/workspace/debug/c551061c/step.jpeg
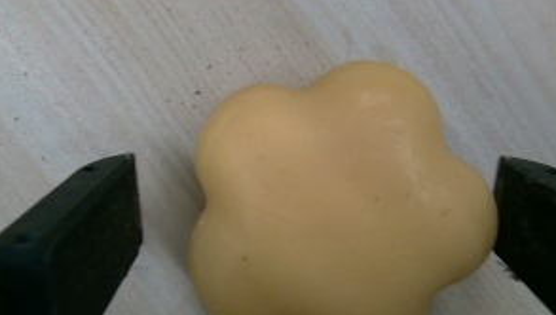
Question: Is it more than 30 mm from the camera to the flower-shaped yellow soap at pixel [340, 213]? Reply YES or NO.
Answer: YES

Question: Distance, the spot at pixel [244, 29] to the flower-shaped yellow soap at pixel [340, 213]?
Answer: 61 mm

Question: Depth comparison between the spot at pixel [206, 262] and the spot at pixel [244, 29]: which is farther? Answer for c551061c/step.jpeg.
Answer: the spot at pixel [244, 29]

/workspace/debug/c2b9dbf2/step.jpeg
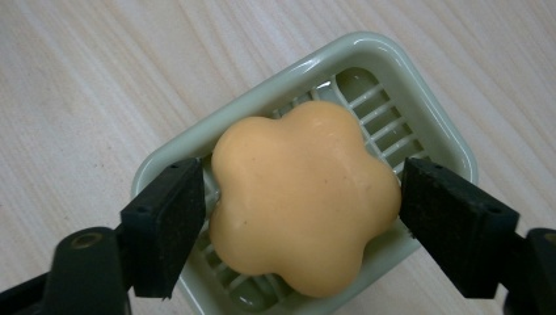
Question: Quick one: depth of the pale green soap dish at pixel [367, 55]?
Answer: 119 mm

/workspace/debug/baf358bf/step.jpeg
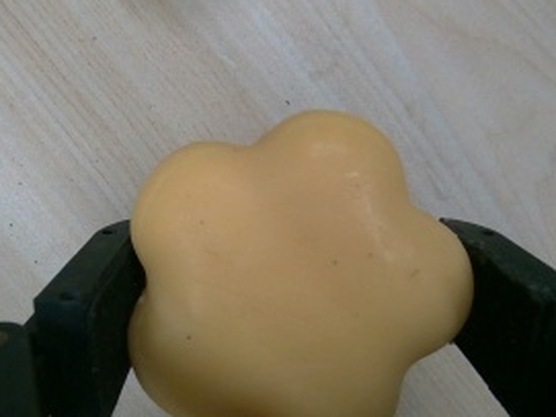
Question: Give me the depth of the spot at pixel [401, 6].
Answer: 143 mm

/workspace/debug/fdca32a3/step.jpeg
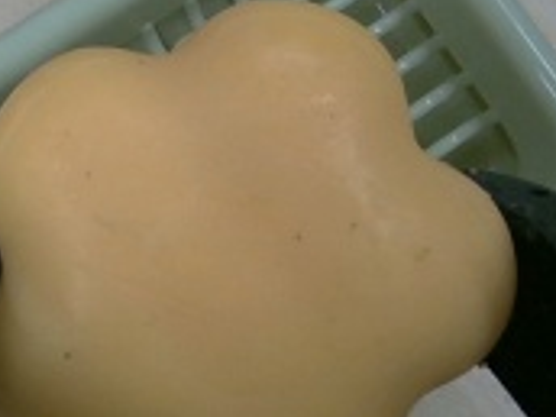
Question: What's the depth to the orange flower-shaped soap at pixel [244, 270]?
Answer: 73 mm

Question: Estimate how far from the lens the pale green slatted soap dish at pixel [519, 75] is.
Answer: 134 mm

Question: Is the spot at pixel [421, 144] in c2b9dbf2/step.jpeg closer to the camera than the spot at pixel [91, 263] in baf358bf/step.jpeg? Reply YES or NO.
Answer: NO

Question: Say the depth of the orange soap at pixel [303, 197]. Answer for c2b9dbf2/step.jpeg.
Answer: 74 mm

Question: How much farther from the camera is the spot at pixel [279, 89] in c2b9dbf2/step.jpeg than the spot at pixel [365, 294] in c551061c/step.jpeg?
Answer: 32 mm

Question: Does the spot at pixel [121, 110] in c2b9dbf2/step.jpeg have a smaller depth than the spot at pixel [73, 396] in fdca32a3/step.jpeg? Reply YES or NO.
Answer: NO

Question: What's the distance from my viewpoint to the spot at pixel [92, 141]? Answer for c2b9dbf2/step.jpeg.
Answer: 132 mm

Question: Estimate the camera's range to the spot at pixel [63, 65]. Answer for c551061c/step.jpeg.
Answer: 110 mm

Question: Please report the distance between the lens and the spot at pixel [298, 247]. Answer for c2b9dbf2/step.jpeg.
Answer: 73 mm

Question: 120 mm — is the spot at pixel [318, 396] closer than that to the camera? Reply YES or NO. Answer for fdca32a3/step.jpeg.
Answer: YES

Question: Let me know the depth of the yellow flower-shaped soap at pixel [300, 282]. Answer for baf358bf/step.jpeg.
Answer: 72 mm

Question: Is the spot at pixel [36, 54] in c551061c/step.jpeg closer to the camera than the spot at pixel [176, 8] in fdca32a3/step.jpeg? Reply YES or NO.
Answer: YES

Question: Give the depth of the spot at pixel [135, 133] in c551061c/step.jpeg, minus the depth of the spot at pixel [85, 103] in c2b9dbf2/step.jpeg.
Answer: -22 mm

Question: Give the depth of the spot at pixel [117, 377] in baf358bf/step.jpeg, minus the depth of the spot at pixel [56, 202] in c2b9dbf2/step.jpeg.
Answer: -55 mm

